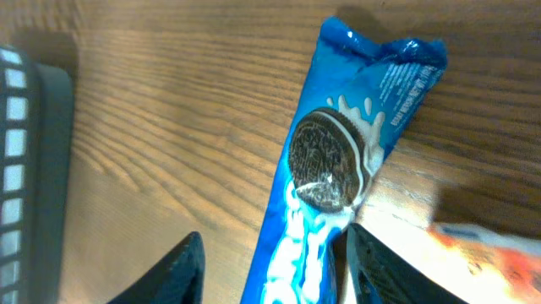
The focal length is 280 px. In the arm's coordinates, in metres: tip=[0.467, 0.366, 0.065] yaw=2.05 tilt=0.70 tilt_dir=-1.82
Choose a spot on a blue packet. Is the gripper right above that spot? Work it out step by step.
Blue packet: pixel (370, 79)
Spot straight below the gripper: (311, 227)
Offset right in the image ~ 0.026 m
Offset up in the image ~ 0.065 m
Image right, in the arm's axes = (cos(yaw), sin(yaw)) = (cos(2.05), sin(2.05)) = (-0.461, 0.887)
Image up, in the arm's axes = (-sin(yaw), cos(yaw)) = (-0.887, -0.461)
Move = offset right * image right + offset up * image up = 0.026 * (-0.461, 0.887) + 0.065 * (-0.887, -0.461) = (-0.070, -0.007) m
Target = tip + move = (0.467, 0.366) + (-0.070, -0.007) = (0.397, 0.359) m
Length of the move = sqrt((-0.070)**2 + (-0.007)**2) = 0.070 m
Lined up (within 0.02 m)? 0.070 >= 0.02, so no
